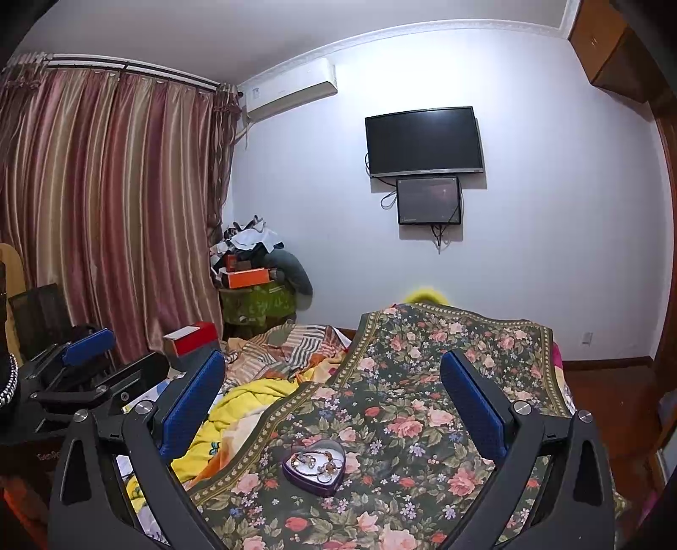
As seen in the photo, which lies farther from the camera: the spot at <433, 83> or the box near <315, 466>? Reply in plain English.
Ranking the spot at <433, 83> and the box near <315, 466> by depth, the farther comes out as the spot at <433, 83>.
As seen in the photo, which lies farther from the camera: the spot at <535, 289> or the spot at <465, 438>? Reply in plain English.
Ranking the spot at <535, 289> and the spot at <465, 438> by depth, the farther comes out as the spot at <535, 289>.
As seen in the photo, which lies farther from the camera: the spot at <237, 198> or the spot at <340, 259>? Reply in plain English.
Ranking the spot at <237, 198> and the spot at <340, 259> by depth, the farther comes out as the spot at <237, 198>.
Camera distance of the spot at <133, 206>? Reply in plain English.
The distance from the camera to the spot at <133, 206> is 4.6 feet.
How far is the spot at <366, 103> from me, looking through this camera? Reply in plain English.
From the viewpoint of this photo, the spot at <366, 103> is 5.0 feet away.
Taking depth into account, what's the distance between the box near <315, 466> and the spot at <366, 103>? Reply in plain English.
From the box near <315, 466> to the spot at <366, 103> it is 6.5 feet.
